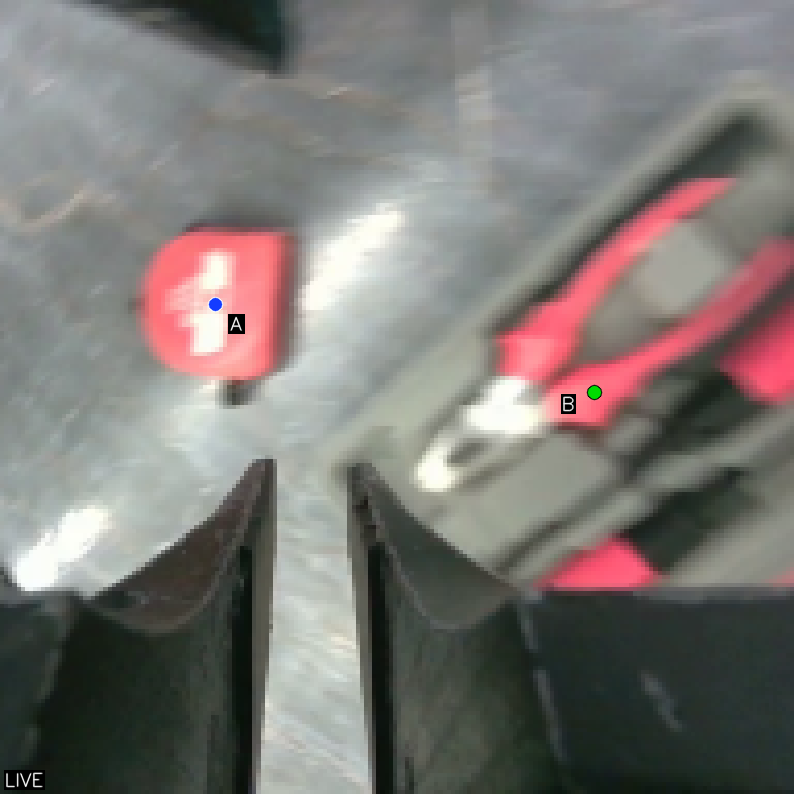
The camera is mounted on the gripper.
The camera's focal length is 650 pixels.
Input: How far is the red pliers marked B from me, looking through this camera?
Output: 8.7 inches.
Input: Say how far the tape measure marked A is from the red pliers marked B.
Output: 5.7 inches.
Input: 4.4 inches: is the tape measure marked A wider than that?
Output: No.
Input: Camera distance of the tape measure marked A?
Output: 10.2 inches.
